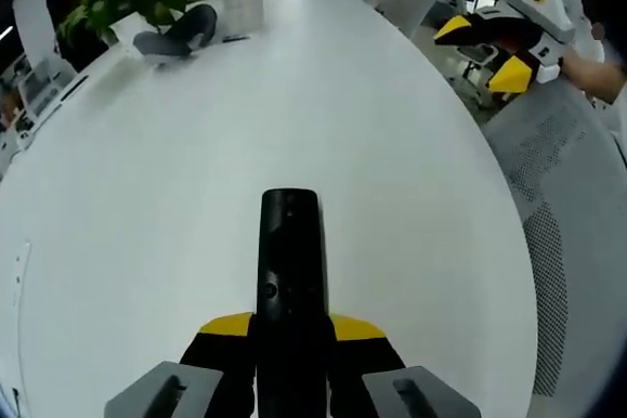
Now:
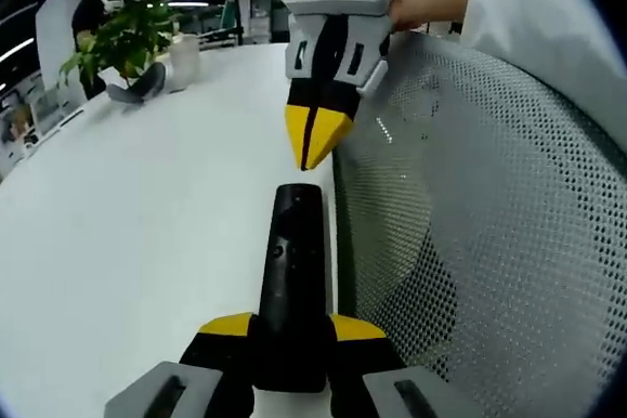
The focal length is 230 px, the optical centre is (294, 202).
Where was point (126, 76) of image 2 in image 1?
[156, 23]
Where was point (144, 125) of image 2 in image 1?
[224, 86]
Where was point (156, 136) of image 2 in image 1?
[271, 109]
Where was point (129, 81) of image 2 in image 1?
[161, 30]
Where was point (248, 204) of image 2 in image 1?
[477, 234]
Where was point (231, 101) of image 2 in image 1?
[344, 62]
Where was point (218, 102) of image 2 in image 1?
[326, 61]
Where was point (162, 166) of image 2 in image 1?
[336, 170]
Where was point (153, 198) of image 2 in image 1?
[366, 235]
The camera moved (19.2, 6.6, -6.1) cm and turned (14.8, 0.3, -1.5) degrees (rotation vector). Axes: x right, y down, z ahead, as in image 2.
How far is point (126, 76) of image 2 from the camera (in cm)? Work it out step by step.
In image 1: (156, 23)
Lens distortion: too large to triangulate
Depth by eye ≈ 41.7 cm
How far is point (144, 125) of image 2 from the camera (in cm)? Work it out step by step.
In image 1: (224, 86)
Lens distortion: too large to triangulate
Depth by eye ≈ 34.0 cm
